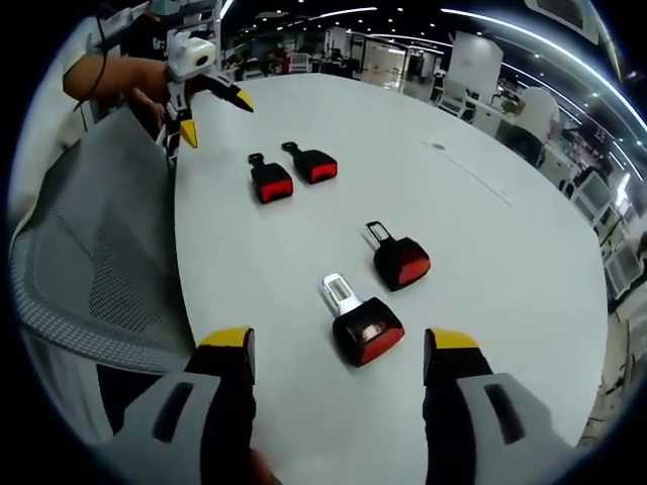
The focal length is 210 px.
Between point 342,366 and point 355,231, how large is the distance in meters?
0.166

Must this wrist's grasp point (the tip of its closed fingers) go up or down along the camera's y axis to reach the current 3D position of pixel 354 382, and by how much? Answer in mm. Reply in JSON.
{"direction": "down", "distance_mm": 58}

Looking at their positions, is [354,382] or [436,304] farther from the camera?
[436,304]

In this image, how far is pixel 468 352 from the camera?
0.073 m

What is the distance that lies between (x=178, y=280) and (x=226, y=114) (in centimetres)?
68.2

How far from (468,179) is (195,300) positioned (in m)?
0.584

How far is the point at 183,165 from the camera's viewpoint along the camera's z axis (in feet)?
1.221

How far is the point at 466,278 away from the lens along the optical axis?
238 mm

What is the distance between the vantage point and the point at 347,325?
16.7 centimetres

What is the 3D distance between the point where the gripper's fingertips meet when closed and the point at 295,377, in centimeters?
7.0

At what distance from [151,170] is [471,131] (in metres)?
1.269

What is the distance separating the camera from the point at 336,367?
0.166 meters

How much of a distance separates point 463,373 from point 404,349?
12.8 cm

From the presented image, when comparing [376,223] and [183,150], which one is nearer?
[376,223]

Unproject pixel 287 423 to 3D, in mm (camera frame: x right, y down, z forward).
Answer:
(-34, 148, 127)

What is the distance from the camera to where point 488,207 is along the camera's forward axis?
1.188 ft

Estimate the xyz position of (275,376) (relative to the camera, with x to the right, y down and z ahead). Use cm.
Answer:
(-4.7, 11.4, 15.6)

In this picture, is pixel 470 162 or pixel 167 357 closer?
pixel 167 357

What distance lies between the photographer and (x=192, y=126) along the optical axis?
0.268 m

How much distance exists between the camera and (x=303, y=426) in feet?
0.417

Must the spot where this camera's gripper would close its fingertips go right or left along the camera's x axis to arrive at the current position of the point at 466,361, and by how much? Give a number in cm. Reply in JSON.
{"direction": "right", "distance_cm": 5.4}

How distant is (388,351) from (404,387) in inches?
1.58

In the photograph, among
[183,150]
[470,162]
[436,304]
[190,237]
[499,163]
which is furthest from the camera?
[499,163]

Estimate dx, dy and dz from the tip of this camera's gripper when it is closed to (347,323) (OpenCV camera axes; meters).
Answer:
(0.010, 0.005, 0.043)

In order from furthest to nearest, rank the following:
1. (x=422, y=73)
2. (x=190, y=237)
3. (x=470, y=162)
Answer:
(x=422, y=73) > (x=470, y=162) > (x=190, y=237)

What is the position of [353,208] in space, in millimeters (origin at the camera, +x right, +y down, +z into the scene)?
(34, -50, 307)

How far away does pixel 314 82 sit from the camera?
106.4cm
